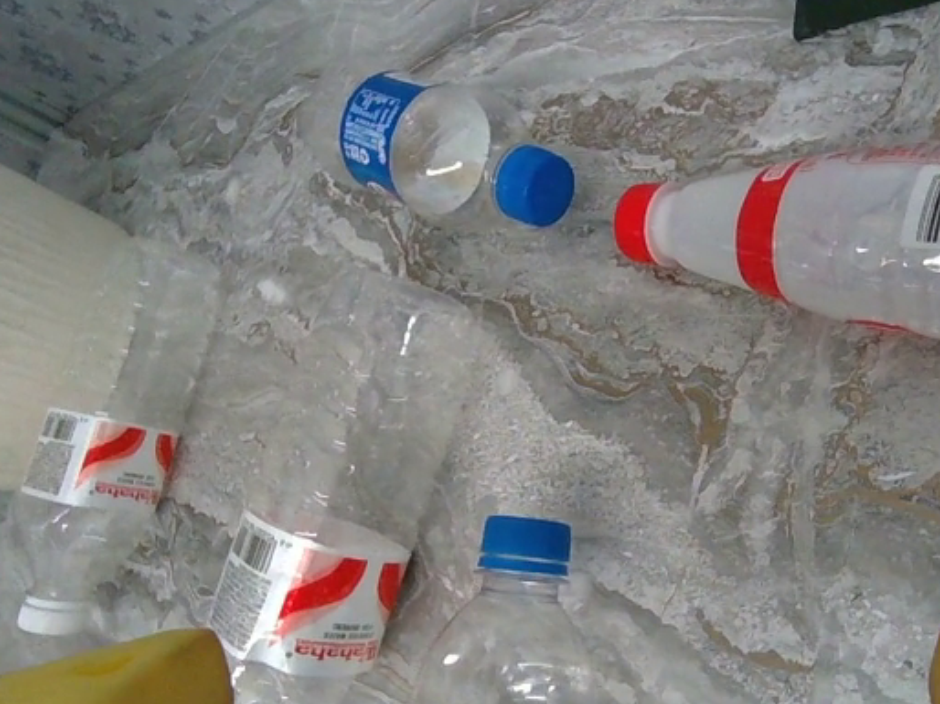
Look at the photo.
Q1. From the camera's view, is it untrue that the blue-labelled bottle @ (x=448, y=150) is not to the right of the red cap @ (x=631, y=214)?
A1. no

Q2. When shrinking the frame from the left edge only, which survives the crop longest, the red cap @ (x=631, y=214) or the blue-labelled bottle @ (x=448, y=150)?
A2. the red cap

